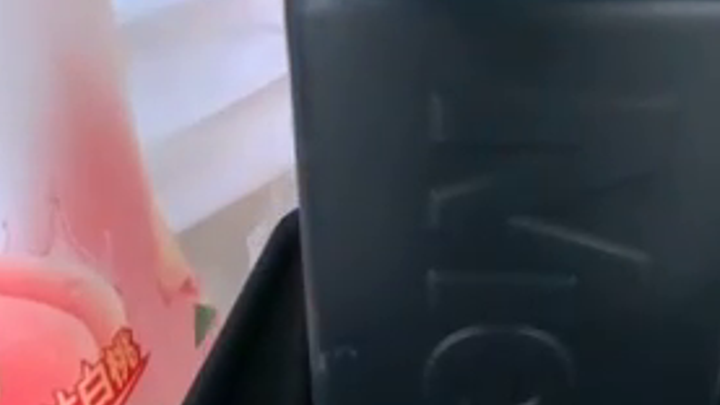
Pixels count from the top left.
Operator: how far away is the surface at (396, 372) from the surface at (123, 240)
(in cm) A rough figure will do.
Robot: Roughly 10 centimeters
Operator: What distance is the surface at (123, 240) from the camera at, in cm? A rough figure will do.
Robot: Roughly 15 centimeters
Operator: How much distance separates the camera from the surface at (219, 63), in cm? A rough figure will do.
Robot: Roughly 25 centimeters
